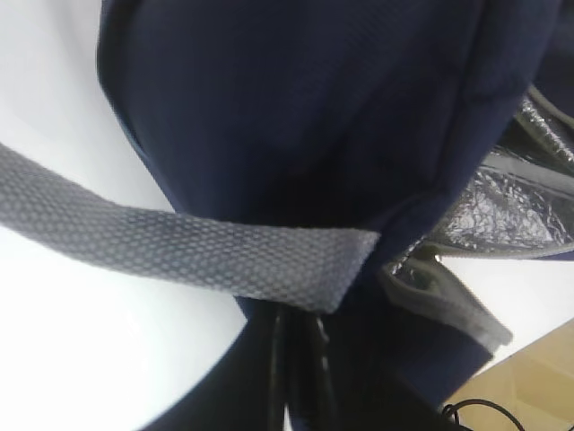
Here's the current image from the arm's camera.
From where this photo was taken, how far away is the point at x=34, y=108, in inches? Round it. approx. 8 in
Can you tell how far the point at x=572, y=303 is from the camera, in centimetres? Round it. approx. 35 cm
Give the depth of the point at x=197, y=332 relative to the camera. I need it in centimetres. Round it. approx. 24 cm
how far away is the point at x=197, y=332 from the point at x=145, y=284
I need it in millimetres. approx. 40 mm
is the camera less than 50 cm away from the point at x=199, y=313 yes
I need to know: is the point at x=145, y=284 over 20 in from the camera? no
